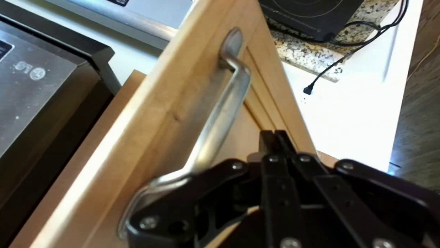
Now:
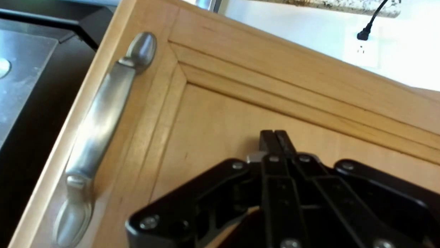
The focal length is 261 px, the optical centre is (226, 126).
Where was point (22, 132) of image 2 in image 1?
[44, 113]
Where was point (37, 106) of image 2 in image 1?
[56, 100]
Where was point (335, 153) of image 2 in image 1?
hidden
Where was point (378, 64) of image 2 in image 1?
[313, 114]
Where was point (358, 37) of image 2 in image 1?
[304, 91]
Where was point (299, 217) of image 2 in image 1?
on the gripper
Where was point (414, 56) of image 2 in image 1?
[340, 115]
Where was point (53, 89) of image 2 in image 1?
[67, 92]
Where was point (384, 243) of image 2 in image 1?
on the gripper
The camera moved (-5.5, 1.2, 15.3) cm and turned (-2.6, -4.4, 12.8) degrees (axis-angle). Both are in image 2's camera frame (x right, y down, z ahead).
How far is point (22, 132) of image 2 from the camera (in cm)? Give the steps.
Match in image 1: (44, 113)
Lens distortion: small
Without the rotation = (44, 113) rotated by (2.6, 4.4, -12.8) degrees = (72, 139)
Disparity in x = 72 − 22 = 50 px
Pixels from centre = 72 − 226 = -154 px
Depth = (focal length × move right − pixels from centre × move ahead) ÷ disparity = (261 × (-5.5) − (-154) × 15.3) ÷ 50 = (-1435.5 − (-2356.2)) ÷ 50 = 920.7 ÷ 50 = 18.4 cm
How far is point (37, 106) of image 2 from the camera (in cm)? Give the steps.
Match in image 1: (56, 100)
Lens distortion: small
Without the rotation = (56, 100) rotated by (2.6, 4.4, -12.8) degrees = (80, 124)
Disparity in x = 80 − 37 = 43 px
Pixels from centre = 80 − 226 = -146 px
Depth = (focal length × move right − pixels from centre × move ahead) ÷ disparity = (261 × (-5.5) − (-146) × 15.3) ÷ 43 = (-1435.5 − (-2233.8)) ÷ 43 = 798.3 ÷ 43 = 18.6 cm
